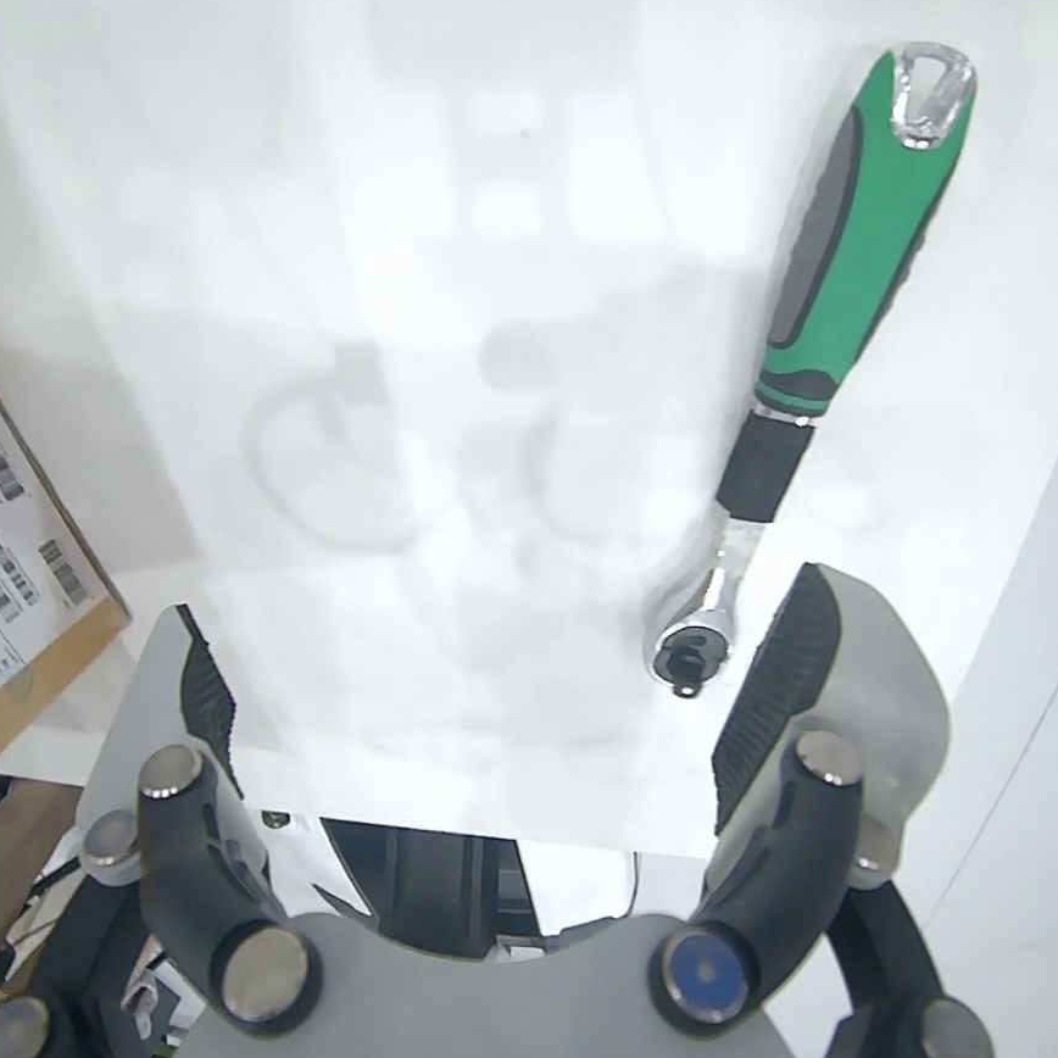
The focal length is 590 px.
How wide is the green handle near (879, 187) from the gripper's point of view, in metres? Probably around 0.028 metres.
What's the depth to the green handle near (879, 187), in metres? That's 0.127 metres.
